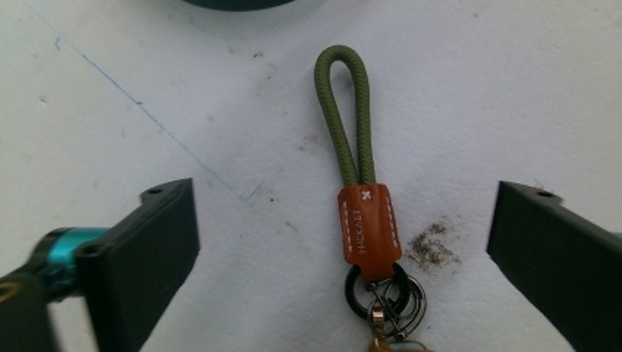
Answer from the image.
Q1. What's the depth to the keychain at (364,220)?
A1. 132 millimeters.

Q2. What's the depth of pixel (257,336) in this frame?
A2. 141 millimeters.

Q3. Tell me the distance from the camera to pixel (348,175).
A3. 141 millimeters.

Q4. Check whether the distance from the camera to pixel (496,258) exceeds 230 millimeters.
A4. No.

